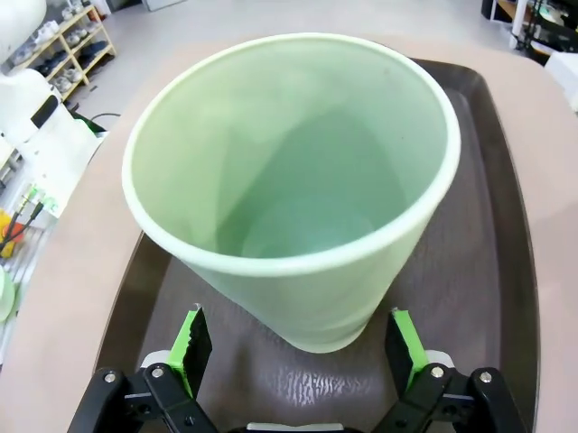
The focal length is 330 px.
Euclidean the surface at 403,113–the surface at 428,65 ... 0.277 meters
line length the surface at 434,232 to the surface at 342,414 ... 0.140 meters
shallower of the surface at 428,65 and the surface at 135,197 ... The surface at 135,197
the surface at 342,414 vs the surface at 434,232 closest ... The surface at 342,414
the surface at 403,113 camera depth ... 0.091 meters
